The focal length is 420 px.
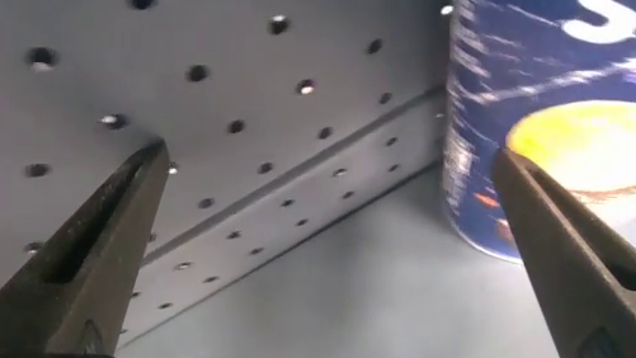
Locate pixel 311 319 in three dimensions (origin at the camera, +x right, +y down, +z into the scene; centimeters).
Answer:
(-0.3, 6.3, 18.9)

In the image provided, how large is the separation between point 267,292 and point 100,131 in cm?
11.9

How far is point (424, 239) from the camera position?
19.8 cm

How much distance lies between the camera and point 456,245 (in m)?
0.195

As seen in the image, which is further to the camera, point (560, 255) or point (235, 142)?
point (235, 142)

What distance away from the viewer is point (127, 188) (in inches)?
4.03

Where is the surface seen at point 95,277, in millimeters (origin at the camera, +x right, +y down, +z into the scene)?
(-44, 19, 81)

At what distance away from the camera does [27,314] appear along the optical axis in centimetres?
6.9

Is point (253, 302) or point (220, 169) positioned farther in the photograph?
point (253, 302)

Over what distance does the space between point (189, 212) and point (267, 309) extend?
69mm

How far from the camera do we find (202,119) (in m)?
0.119

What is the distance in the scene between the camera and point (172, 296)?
18.8 centimetres

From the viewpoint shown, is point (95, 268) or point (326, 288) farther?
point (326, 288)

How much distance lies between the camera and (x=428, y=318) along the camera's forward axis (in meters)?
0.181

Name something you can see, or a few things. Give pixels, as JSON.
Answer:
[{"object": "back can", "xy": [578, 90]}]

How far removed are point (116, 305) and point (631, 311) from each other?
0.333 feet

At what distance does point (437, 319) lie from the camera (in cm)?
18.0

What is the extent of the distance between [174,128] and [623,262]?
112 mm
